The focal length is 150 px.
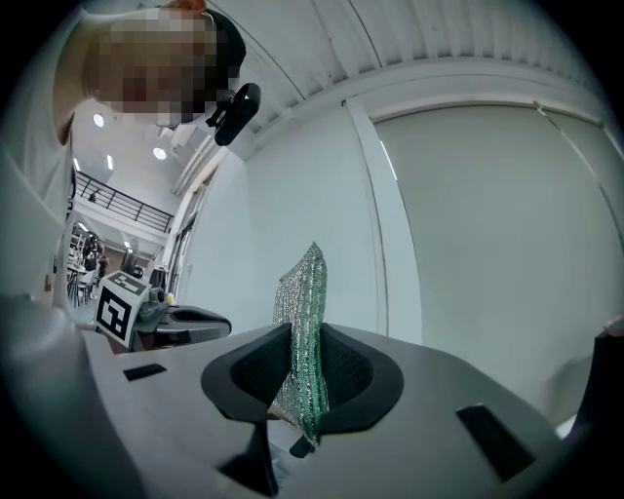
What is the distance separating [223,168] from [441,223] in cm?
276.3

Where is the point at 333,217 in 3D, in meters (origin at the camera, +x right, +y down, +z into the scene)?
(0.095, -0.135, 0.609)

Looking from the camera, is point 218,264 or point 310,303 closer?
point 310,303

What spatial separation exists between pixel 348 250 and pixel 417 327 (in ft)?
1.090

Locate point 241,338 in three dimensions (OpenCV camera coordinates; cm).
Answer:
(-4.1, 5.2, 7.4)

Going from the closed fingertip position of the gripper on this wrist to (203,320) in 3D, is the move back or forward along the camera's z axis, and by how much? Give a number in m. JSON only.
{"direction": "forward", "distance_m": 0.089}

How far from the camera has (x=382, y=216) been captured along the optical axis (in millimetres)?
469

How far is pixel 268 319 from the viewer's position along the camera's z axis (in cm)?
63.0

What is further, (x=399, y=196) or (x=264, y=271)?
(x=264, y=271)

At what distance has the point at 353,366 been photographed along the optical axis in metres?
0.063

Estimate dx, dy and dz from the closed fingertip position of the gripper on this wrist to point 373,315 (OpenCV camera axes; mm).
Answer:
(202, 152, 313)

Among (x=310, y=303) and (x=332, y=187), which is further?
(x=332, y=187)

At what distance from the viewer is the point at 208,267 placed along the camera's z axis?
3.770 feet

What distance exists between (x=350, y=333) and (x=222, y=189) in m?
2.038

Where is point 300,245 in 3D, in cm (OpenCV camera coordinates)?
(-4.8, -2.1, 66.0)

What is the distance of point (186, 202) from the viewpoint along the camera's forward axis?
4321 mm

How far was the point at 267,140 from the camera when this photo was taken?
4.169 feet

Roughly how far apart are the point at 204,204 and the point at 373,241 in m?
2.434

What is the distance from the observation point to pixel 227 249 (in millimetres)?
1034

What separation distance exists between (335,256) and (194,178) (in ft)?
20.191

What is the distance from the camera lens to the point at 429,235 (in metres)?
0.512

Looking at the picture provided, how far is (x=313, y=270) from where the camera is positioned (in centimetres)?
10.6

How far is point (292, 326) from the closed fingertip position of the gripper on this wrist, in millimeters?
12

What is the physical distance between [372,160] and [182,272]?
235.6cm

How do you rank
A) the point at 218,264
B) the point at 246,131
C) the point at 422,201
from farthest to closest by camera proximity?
1. the point at 246,131
2. the point at 218,264
3. the point at 422,201

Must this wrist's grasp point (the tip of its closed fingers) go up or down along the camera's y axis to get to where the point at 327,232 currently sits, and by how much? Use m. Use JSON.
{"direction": "up", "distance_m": 0.125}

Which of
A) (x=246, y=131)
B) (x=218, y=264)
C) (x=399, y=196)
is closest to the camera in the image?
(x=399, y=196)
